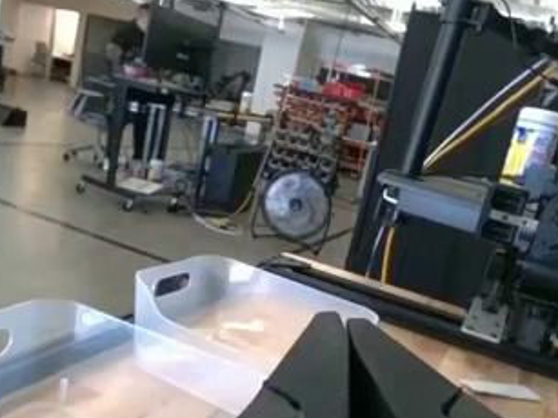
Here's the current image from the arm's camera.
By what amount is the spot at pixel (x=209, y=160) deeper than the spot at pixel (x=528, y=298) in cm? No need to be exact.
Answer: 309
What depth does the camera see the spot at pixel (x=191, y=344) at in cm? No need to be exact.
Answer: 48
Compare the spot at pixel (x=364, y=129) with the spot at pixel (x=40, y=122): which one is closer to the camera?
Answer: spot at pixel (x=364, y=129)
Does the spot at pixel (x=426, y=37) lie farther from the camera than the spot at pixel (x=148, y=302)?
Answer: Yes.
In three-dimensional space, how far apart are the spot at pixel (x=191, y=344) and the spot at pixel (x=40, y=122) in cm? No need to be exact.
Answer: 493
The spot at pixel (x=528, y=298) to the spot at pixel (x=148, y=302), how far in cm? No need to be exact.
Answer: 40
